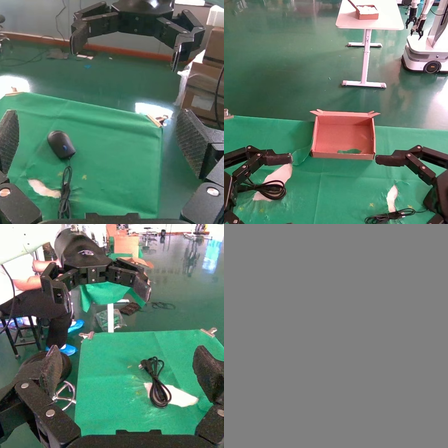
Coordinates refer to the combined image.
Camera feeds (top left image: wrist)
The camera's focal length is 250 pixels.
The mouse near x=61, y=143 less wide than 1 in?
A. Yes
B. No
B
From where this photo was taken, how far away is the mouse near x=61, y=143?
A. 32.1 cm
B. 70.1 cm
B
